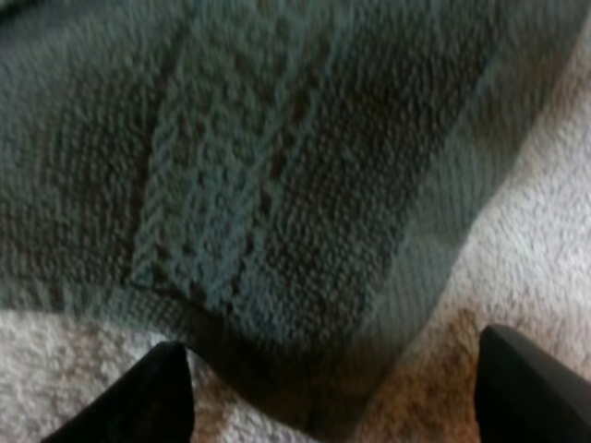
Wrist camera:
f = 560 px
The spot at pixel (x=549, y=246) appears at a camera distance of 0.11 meters.
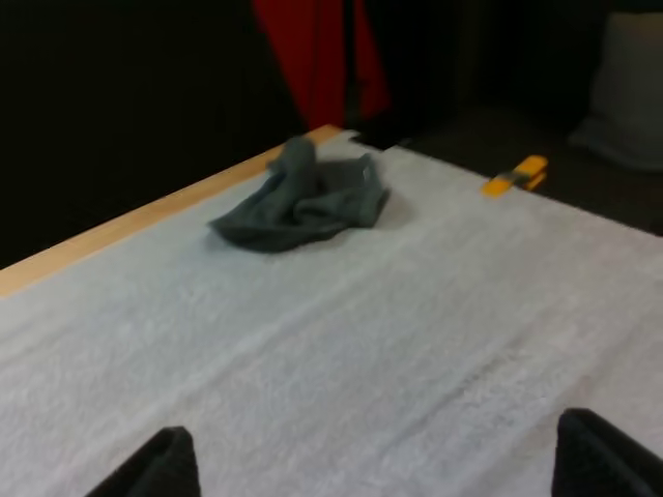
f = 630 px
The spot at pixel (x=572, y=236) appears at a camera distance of 0.66 meters.
